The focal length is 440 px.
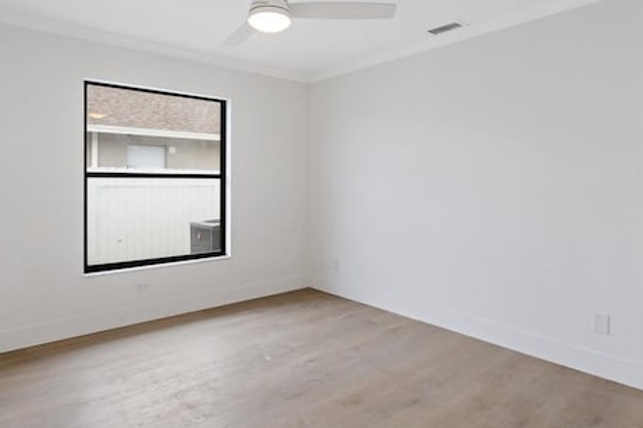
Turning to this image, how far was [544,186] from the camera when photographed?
10.8 ft

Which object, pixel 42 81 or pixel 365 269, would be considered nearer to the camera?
pixel 42 81

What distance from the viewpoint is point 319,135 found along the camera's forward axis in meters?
5.07

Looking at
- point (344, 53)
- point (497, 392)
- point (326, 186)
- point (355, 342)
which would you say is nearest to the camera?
point (497, 392)

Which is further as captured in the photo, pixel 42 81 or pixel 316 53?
pixel 316 53

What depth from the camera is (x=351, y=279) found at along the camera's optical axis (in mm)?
4815

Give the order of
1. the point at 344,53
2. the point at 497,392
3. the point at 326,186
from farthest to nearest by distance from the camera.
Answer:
the point at 326,186, the point at 344,53, the point at 497,392

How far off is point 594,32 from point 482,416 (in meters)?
2.56

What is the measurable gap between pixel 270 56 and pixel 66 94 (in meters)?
1.92

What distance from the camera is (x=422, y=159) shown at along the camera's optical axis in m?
4.07

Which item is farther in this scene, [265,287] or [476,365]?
[265,287]

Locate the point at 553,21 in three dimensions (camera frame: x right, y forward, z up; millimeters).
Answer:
(1660, 3169, 1388)

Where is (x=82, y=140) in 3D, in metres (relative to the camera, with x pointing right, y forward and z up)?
(-2.00, 3.50, 0.62)

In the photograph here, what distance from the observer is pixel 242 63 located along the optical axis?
445 centimetres

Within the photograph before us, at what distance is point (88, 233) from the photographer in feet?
12.1

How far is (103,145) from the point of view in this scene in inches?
148

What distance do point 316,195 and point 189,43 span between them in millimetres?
2199

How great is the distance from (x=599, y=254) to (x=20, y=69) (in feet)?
14.4

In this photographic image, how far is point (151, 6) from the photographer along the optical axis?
298 centimetres

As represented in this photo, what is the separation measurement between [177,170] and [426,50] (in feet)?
8.69

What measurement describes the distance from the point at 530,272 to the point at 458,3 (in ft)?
6.73

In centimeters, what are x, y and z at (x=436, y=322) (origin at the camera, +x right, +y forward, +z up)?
(101, 403, -96)

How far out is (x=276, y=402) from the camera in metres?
2.63
